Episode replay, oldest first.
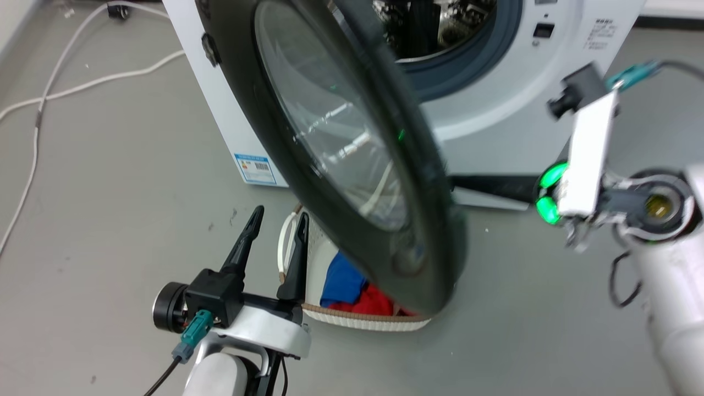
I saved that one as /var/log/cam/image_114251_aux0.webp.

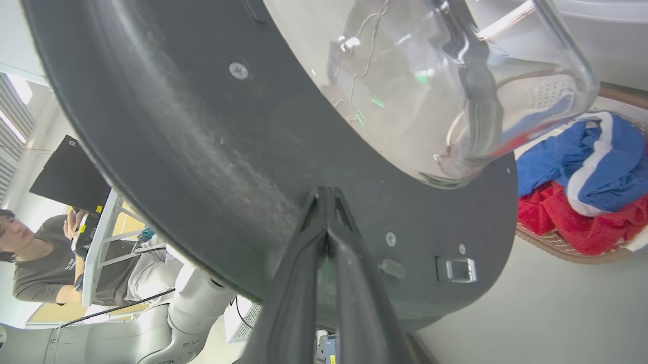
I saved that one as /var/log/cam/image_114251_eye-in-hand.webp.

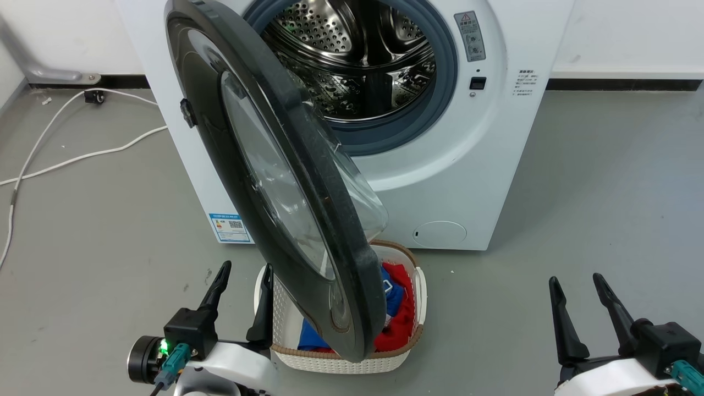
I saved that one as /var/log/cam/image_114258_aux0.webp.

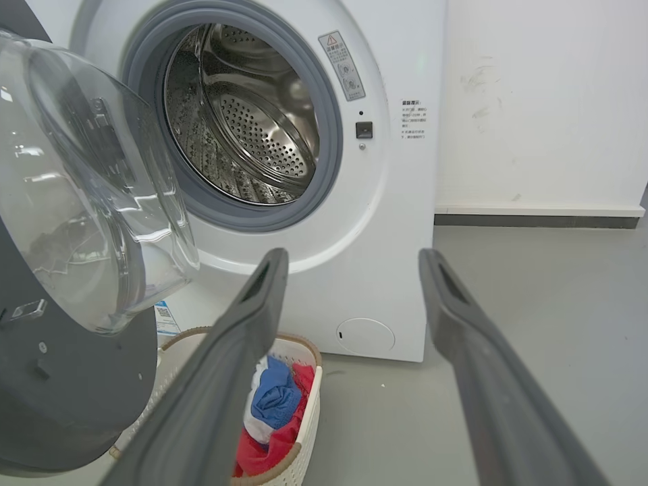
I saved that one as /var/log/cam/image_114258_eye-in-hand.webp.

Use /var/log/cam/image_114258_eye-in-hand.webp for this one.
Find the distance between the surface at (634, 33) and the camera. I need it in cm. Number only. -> 72.3
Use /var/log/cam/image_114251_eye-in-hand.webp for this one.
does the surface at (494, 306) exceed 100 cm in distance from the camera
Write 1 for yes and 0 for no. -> 0
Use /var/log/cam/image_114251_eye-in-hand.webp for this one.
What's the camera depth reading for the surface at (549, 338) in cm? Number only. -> 43.4
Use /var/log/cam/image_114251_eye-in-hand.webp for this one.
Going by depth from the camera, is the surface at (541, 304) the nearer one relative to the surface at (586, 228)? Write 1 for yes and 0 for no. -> 0
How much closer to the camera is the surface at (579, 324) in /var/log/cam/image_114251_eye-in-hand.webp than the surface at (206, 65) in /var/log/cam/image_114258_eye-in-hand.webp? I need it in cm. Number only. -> 41.7
